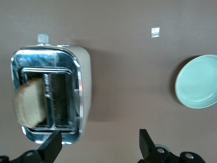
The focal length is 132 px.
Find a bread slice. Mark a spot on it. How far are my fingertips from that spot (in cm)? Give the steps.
Where the fingertips would meet: pixel (101, 132), depth ≈ 16.4 cm
Bread slice: pixel (30, 106), depth ≈ 27.5 cm
Forward = object depth - fingertip depth = 27.5 - 16.4 = 11.1 cm
Right of the fingertips ≈ -15.7 cm
Down from the fingertips ≈ -1.4 cm
Total distance = sqrt(forward^2 + right^2 + down^2) = sqrt(11.1^2 + (-15.7)^2 + (-1.4)^2) = 19.3 cm
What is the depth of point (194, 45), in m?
0.447
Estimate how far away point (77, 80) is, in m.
0.287
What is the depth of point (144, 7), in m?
0.411
